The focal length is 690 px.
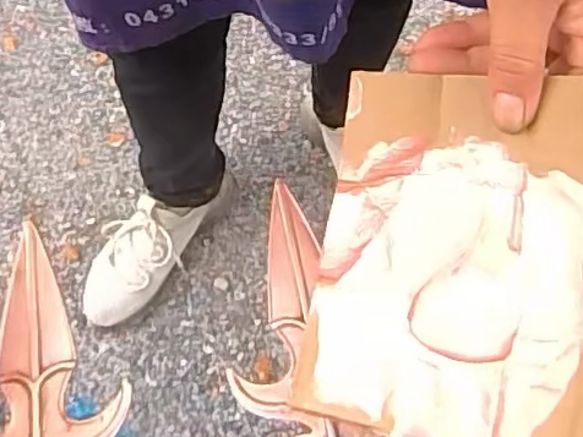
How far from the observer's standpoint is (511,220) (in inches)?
11.05

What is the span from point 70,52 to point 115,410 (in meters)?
0.927

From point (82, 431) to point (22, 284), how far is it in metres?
0.081

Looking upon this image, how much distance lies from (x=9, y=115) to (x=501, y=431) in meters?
1.030

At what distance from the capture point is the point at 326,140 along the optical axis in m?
1.004

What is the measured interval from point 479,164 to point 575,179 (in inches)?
1.61

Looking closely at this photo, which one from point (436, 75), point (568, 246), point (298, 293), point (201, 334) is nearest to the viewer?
point (568, 246)

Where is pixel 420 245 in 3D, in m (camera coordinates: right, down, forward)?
(0.058, 0.011, 0.302)

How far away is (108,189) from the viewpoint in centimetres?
106.4

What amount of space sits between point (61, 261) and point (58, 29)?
0.406 meters

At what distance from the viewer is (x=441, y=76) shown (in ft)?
0.961

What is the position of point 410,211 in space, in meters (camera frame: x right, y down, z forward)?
(0.054, -0.004, 0.304)

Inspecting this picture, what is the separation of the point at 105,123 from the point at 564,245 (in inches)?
36.99

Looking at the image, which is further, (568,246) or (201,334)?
(201,334)

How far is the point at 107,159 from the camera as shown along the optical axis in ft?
3.565

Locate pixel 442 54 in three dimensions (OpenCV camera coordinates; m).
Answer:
(0.068, -0.074, 0.299)

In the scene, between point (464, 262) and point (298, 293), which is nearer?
point (464, 262)

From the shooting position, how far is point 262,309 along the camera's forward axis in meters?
1.003

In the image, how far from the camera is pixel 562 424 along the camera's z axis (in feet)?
0.847

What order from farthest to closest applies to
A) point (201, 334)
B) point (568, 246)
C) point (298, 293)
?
point (201, 334) > point (298, 293) > point (568, 246)

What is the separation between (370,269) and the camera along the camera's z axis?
1.023ft

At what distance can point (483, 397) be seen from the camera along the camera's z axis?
0.280 metres

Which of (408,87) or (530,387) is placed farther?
(408,87)
